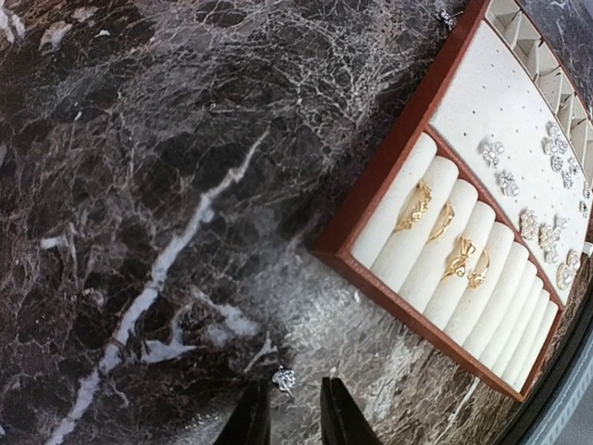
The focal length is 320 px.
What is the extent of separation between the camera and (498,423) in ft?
0.51

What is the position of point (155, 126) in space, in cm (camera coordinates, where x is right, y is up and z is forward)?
(-4.7, 3.4, 10.1)

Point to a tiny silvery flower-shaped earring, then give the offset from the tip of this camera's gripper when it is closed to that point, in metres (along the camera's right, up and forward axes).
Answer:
[285, 377], offset (-0.004, -0.005, 0.021)

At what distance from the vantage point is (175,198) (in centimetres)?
10.3

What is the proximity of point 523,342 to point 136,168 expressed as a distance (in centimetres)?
19.5

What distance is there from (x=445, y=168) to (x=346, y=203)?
4.1 cm

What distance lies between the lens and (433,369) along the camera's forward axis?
0.441 feet

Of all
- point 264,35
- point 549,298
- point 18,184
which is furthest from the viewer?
point 549,298

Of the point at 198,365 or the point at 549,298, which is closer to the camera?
the point at 198,365

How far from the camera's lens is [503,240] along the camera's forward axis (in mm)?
118

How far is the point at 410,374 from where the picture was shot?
0.427ft

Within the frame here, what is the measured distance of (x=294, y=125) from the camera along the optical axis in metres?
0.12

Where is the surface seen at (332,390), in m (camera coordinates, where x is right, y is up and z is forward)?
(0.012, -0.048, 0.082)

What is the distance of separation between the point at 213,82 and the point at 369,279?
0.09 m

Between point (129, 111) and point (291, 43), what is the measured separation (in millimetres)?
69

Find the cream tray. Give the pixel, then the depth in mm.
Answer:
(389, 157), 109 mm

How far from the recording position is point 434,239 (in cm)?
10.8

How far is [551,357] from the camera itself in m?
0.17

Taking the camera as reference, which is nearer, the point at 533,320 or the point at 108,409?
the point at 108,409
